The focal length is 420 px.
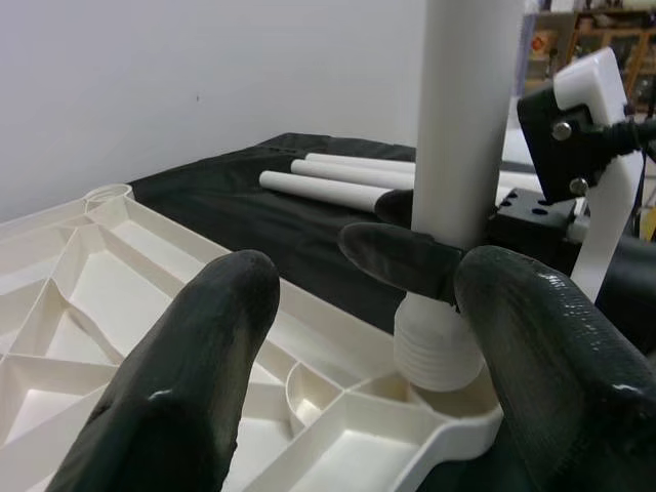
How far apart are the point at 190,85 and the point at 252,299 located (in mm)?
636

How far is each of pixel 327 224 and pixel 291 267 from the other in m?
0.087

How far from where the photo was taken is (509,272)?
80 millimetres

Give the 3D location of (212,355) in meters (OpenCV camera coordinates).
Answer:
(-0.019, 0.017, 0.063)

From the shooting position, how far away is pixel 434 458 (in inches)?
8.02

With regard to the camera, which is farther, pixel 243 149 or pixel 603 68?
pixel 243 149

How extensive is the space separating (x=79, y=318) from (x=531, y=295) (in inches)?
13.11

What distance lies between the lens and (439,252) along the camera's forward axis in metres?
0.174

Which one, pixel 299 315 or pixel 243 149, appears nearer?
pixel 299 315

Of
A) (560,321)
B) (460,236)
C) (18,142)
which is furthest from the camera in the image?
(18,142)

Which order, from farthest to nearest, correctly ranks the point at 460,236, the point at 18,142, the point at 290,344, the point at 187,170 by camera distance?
the point at 187,170 > the point at 18,142 > the point at 290,344 > the point at 460,236

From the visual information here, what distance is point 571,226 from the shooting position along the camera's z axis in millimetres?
163

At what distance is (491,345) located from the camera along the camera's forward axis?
83 mm

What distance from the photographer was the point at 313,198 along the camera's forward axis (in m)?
0.509

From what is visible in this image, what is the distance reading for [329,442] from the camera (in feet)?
0.729

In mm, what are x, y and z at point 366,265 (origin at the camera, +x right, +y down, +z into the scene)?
(15, 11, 198)

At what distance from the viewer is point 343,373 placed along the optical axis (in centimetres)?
26.4

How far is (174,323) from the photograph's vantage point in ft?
0.216

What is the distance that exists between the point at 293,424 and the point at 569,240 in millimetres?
169

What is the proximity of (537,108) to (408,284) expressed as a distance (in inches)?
3.38

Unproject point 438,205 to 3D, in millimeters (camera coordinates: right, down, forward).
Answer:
(45, -16, 179)

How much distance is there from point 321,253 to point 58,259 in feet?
0.777

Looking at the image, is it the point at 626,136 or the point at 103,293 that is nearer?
the point at 626,136
